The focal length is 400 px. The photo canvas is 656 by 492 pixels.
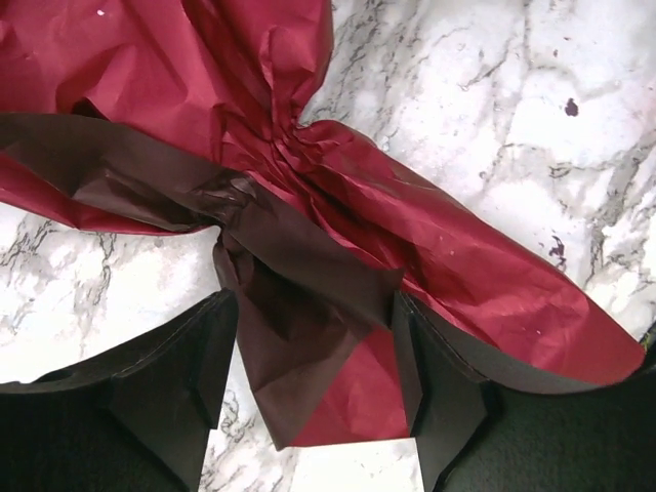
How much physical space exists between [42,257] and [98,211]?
56 millimetres

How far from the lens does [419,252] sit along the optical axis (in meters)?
0.152

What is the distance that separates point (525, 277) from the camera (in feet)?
0.525

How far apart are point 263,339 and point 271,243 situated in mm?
50

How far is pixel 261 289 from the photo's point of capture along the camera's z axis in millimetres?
168

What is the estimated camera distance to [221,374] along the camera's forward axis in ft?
0.416

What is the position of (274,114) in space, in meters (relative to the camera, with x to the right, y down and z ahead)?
(-0.021, -0.050, 0.145)

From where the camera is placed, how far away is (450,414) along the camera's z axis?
7.8 cm

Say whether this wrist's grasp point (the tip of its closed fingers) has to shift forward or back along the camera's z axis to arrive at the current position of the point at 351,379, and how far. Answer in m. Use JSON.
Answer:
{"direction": "forward", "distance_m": 0.054}

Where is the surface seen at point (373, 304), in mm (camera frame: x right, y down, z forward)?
(15, 19, 144)

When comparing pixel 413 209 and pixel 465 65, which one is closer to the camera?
pixel 413 209

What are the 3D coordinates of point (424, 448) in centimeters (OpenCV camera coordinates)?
(2.3, 4.9, 9.8)

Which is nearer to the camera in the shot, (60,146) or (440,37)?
(60,146)

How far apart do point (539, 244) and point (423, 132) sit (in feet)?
0.316

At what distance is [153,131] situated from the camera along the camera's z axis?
0.435ft

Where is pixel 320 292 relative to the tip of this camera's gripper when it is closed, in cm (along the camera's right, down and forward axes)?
(0.3, -0.3, 0.0)

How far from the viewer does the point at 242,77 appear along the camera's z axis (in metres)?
0.141

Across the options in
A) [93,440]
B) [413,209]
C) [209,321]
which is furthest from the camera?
[413,209]

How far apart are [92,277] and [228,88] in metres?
0.121

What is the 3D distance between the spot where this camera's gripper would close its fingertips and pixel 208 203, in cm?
5.4

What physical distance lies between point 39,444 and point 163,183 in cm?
10.4

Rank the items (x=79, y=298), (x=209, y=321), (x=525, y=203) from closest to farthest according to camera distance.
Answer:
(x=209, y=321) < (x=79, y=298) < (x=525, y=203)

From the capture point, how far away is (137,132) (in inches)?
5.12

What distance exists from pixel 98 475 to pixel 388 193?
11.7 centimetres

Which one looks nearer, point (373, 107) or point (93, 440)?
point (93, 440)

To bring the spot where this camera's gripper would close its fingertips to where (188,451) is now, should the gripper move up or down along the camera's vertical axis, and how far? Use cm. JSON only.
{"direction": "down", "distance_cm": 3.0}

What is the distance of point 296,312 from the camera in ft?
0.584
